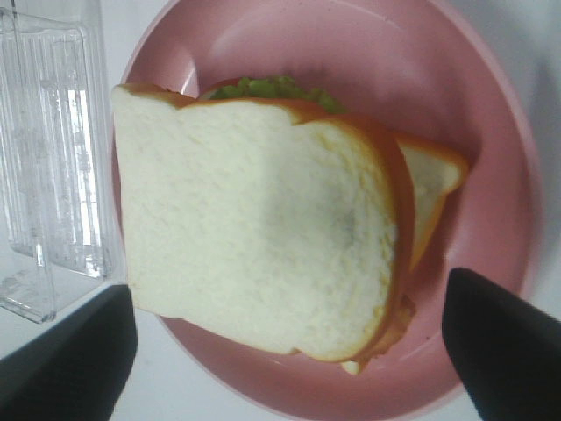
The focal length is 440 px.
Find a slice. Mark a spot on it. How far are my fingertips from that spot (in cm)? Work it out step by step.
Where the fingertips would meet: at (281, 308), depth ~ 12.0 cm
Slice: at (267, 210), depth ~ 16.3 cm
Ahead = object depth - fingertip depth = 16.3 - 12.0 = 4.3 cm
Right of the fingertips ~ -0.5 cm
Down from the fingertips ~ -2.5 cm
Distance = sqrt(ahead**2 + right**2 + down**2) = sqrt(4.3**2 + (-0.5)**2 + (-2.5)**2) = 5.0 cm
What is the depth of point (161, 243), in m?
0.196
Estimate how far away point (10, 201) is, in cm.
35.1
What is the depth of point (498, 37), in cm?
16.3
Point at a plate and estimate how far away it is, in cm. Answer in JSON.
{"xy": [404, 61], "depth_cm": 17.3}
